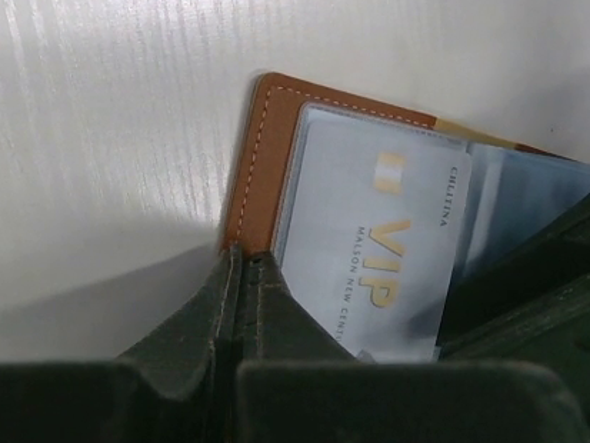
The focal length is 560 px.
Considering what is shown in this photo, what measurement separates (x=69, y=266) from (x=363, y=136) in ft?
0.28

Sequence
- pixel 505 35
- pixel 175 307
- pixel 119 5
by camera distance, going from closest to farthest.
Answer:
pixel 119 5 < pixel 175 307 < pixel 505 35

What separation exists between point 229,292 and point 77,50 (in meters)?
0.07

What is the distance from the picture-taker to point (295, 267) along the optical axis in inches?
6.12

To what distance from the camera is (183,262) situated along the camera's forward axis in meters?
0.15

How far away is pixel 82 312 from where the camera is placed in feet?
0.45

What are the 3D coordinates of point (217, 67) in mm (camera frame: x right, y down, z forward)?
(-20, -39, 141)

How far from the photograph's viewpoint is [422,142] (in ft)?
0.54

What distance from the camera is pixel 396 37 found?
167 mm

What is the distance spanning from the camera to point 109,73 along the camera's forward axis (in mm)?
128

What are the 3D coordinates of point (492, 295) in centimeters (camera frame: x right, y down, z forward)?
(6.0, 2.2, 17.4)

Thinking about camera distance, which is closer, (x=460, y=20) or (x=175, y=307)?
(x=175, y=307)

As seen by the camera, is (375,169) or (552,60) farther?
(552,60)

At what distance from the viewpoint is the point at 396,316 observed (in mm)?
170

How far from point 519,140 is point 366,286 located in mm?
87

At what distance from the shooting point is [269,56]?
0.15 meters

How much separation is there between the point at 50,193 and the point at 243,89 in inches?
2.15

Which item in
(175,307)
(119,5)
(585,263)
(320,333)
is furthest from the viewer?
(585,263)

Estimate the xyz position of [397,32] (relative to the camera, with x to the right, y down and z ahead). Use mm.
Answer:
(31, -57, 167)

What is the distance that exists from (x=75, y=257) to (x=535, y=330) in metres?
0.11

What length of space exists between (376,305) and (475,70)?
8.5cm

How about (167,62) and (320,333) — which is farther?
(167,62)

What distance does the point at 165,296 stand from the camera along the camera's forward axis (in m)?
0.15
